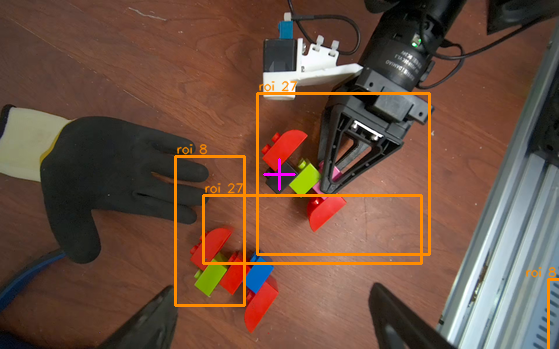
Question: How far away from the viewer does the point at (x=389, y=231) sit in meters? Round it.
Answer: The depth of the point at (x=389, y=231) is 0.26 m.

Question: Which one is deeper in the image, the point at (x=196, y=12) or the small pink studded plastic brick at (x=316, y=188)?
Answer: Measured from the camera, the farther of the small pink studded plastic brick at (x=316, y=188) and the point at (x=196, y=12) is the point at (x=196, y=12).

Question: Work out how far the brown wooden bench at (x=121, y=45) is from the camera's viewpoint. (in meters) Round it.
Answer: The camera is separated from the brown wooden bench at (x=121, y=45) by 0.26 m.

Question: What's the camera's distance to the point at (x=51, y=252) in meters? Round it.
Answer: The point at (x=51, y=252) has a depth from the camera of 0.23 m.

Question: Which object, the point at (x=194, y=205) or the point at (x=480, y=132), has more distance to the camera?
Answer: Out of the point at (x=194, y=205) and the point at (x=480, y=132), the one further from the camera is the point at (x=480, y=132).

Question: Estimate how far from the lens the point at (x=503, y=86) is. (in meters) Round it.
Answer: The point at (x=503, y=86) has a depth from the camera of 0.29 m.

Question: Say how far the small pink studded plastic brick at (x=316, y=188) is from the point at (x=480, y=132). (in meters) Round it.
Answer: The segment joining the small pink studded plastic brick at (x=316, y=188) and the point at (x=480, y=132) has a length of 0.27 m.

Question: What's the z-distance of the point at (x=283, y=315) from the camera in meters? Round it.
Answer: From the lens, the point at (x=283, y=315) is about 0.24 m away.

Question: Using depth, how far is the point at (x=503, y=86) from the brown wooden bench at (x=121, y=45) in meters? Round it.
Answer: The real-world distance between the point at (x=503, y=86) and the brown wooden bench at (x=121, y=45) is approximately 0.55 m.

